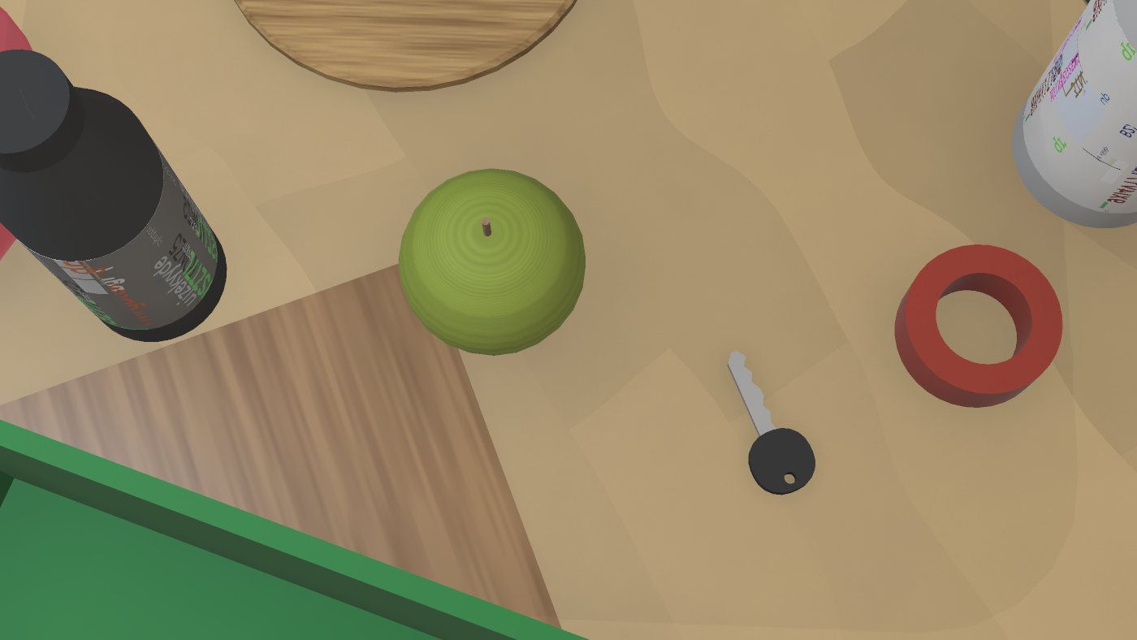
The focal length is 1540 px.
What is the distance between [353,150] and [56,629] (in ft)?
0.63

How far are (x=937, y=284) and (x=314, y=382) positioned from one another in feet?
0.70

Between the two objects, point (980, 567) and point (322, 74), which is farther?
point (322, 74)

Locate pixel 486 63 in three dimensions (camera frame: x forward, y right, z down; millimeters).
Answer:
(555, -30, -93)

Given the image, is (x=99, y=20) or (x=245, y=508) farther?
(x=99, y=20)

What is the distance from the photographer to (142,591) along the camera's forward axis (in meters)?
0.51

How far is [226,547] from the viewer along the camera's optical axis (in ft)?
1.50

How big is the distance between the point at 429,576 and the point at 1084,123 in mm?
257

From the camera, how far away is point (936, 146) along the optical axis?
55.2 cm

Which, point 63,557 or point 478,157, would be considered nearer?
point 63,557

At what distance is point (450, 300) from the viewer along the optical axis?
0.48 meters

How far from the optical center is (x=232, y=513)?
1.292 ft

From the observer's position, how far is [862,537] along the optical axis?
20.14 inches

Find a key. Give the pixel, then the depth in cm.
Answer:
[771, 441], 51.7 cm

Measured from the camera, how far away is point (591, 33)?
567 mm

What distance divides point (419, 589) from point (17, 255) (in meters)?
0.24

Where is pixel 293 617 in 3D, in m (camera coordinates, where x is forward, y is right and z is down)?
(0.502, -0.090, 0.097)

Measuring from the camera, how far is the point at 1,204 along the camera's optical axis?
433 millimetres
